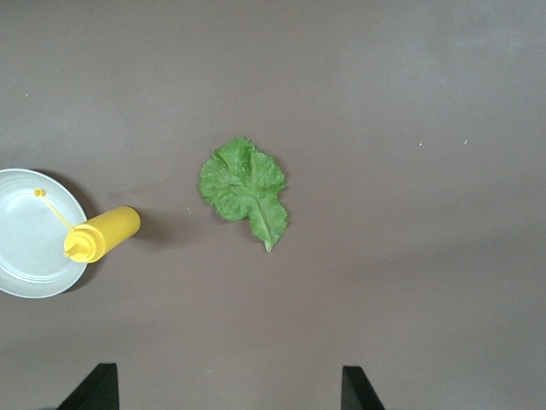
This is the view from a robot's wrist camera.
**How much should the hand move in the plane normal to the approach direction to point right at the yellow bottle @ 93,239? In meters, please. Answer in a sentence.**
The alignment correction needed for the yellow bottle @ 93,239 in the tool frame is 0.177 m left and 0.025 m up.

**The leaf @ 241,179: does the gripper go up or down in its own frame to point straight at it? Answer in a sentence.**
To aim directly at the leaf @ 241,179, the end effector must shift, in its own frame, up.

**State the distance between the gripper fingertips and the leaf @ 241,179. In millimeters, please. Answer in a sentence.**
Measured at the fingertips, my distance to the leaf @ 241,179 is 412 mm.

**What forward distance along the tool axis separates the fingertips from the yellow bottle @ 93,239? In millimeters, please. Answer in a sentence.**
The fingertips would draw even with the yellow bottle @ 93,239 after a forward move of 279 mm.

